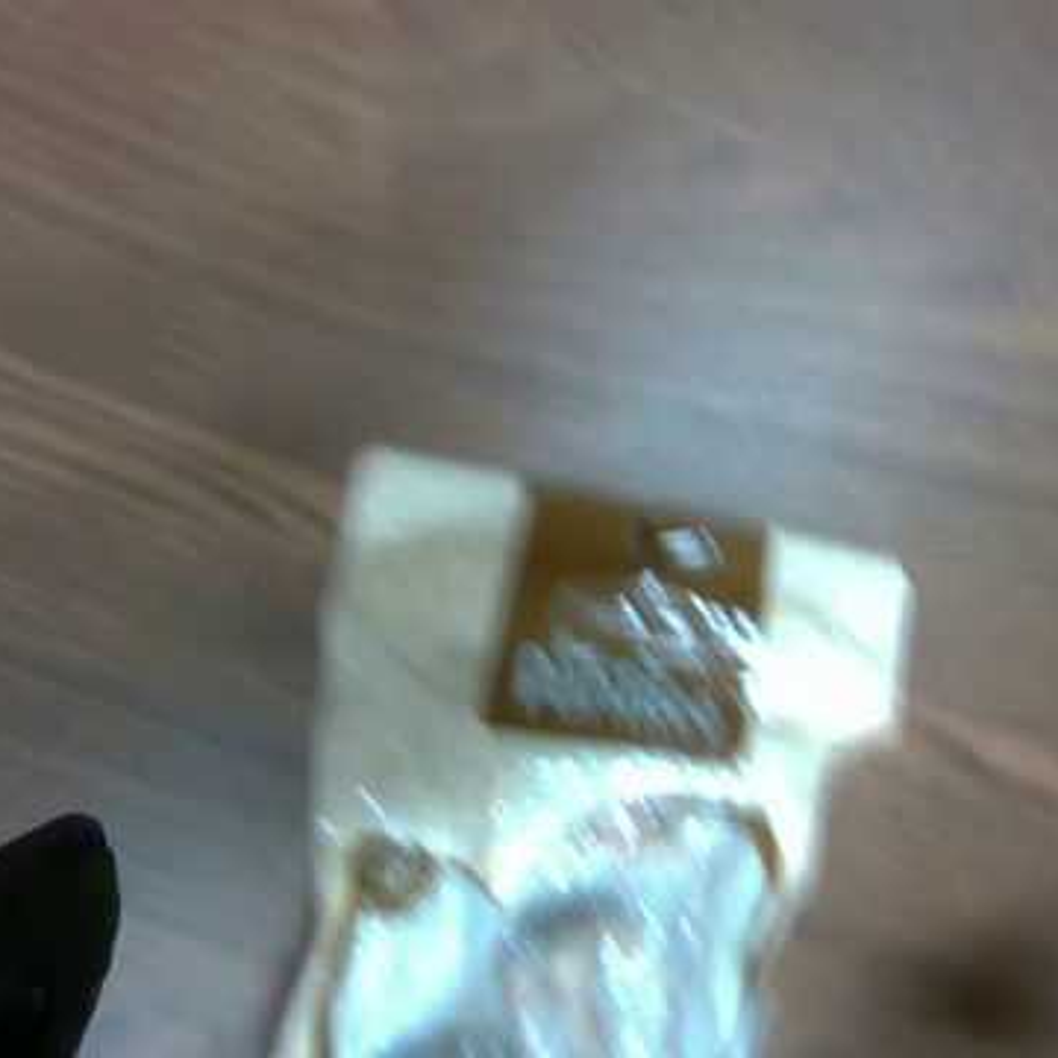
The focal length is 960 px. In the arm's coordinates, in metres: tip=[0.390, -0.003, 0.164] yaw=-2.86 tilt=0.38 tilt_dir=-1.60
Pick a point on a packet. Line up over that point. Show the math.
Packet: pixel (612, 665)
Spot straight below the gripper: (520, 595)
Error right in the picture ≈ 0.025 m
Error up in the picture ≈ -0.019 m
Picture right, in the arm's axes = (cos(yaw), sin(yaw)) = (cos(-2.86), sin(-2.86)) = (-0.961, -0.278)
Picture up, in the arm's axes = (-sin(yaw), cos(yaw)) = (0.278, -0.961)
Move = error right × picture right + error up × picture up = 0.025 × (-0.961, -0.278) + (-0.019) × (0.278, -0.961) = (-0.029, 0.011) m
New position = tip + move = (0.390, -0.003) + (-0.029, 0.011) = (0.361, 0.008) m
Length of the move = √((-0.029)² + 0.011²) = 0.031 m
Lined up before moving (within 0.02 m)? 0.031 ≥ 0.02, so no
